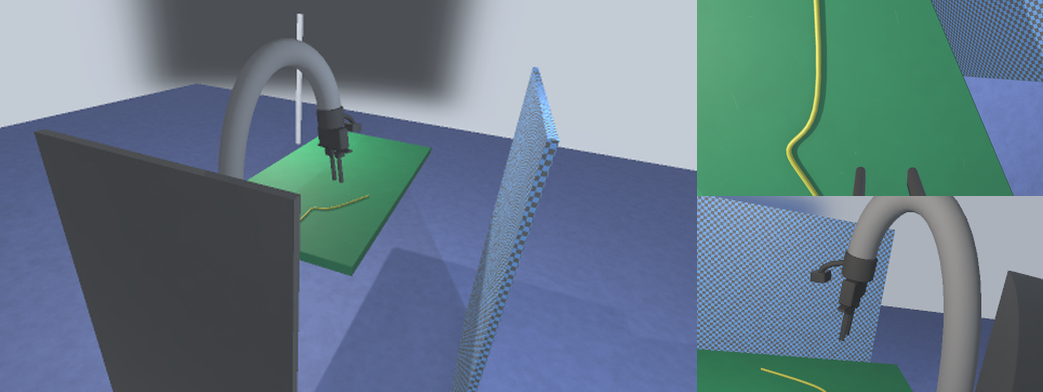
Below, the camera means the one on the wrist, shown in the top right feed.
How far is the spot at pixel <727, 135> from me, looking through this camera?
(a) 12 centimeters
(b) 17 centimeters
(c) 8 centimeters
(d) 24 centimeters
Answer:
d
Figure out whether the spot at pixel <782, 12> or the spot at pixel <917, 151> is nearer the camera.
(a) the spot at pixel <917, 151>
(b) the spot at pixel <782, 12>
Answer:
b
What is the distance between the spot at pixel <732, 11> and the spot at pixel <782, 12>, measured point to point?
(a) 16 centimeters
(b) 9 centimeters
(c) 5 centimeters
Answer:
c
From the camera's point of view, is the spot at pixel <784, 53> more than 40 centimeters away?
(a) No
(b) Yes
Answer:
a
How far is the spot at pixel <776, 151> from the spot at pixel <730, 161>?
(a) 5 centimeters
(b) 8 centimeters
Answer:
a
